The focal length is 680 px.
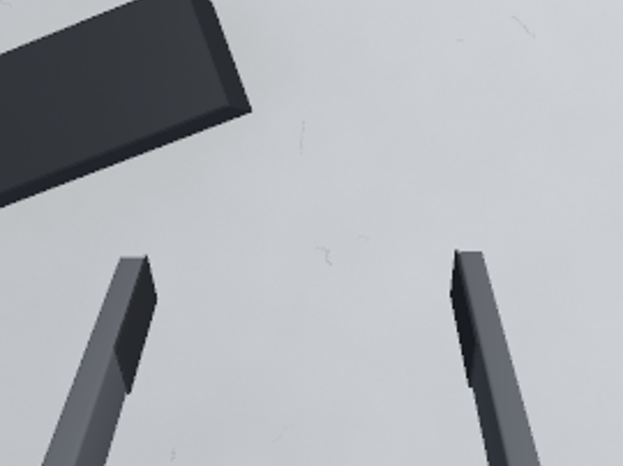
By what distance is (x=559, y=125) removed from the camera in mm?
168

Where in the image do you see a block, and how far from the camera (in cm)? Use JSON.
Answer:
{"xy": [70, 102], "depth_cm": 15.9}

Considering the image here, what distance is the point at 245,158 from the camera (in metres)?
0.180

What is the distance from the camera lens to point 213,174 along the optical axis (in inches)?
7.17

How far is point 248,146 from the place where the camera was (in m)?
0.180

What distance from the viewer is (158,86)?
15.6 cm

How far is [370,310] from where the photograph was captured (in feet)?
0.594

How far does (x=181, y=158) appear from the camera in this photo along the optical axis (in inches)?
7.20

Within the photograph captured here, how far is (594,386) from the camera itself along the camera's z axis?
0.576ft
